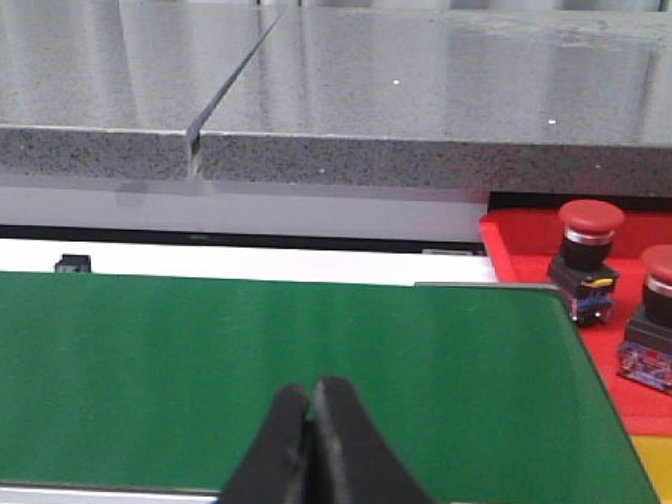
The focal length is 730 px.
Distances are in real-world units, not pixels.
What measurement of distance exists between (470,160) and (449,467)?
29.9cm

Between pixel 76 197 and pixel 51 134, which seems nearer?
pixel 51 134

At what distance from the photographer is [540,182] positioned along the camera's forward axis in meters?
0.533

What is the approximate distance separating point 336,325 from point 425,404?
6.6cm

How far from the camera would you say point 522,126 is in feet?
1.822

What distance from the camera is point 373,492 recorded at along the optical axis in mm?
81

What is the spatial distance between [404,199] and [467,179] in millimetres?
50

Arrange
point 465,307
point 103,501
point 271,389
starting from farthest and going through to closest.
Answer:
point 465,307 → point 271,389 → point 103,501

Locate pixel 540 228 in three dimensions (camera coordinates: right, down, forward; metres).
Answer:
(0.152, -0.017, 0.556)

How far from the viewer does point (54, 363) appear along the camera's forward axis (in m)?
0.318

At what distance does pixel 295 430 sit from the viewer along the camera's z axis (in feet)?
0.313

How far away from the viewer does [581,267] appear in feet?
1.515

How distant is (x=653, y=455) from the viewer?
347mm

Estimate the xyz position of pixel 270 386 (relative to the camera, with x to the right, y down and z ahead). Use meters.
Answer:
(-0.028, 0.057, 0.309)

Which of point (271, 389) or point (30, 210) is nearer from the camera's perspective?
point (271, 389)

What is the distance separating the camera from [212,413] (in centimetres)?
29.2

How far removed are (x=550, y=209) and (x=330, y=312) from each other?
0.257 metres

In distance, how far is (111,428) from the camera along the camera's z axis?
28.3cm

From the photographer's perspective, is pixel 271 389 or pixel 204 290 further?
pixel 204 290

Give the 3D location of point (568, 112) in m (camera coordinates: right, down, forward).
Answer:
(0.184, -0.111, 0.591)

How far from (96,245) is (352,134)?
0.722ft

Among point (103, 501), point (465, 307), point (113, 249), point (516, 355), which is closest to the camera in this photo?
point (103, 501)
